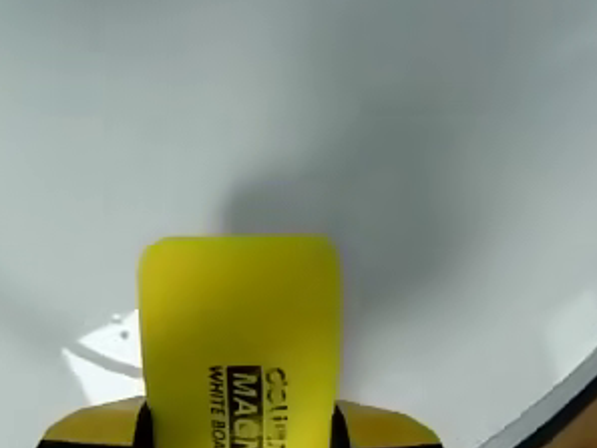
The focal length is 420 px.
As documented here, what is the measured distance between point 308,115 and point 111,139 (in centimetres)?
8.6

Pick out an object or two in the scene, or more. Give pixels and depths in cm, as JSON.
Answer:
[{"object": "whiteboard", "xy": [149, 53], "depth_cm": 16.9}, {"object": "eraser", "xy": [240, 404], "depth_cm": 9.1}]

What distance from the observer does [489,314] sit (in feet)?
0.617

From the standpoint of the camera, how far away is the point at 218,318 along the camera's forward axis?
9.2 centimetres

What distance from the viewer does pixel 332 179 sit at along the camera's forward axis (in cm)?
17.8

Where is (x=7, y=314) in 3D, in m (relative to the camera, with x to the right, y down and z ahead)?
(-0.133, 0.043, 0.158)

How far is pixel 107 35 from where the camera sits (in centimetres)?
16.7

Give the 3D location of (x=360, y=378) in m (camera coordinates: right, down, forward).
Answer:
(0.029, 0.069, 0.180)

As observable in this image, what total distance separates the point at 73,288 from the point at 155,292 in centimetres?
9.7

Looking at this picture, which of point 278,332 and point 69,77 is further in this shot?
point 69,77

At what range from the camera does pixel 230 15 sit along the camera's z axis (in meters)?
0.174

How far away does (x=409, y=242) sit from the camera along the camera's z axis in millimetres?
183

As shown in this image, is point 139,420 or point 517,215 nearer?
point 139,420

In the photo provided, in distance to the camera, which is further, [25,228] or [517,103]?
[517,103]

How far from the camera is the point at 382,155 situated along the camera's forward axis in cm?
18.2

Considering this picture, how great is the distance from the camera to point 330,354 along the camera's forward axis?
0.095 meters

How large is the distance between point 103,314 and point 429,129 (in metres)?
0.166

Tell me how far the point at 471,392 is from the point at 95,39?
247 mm
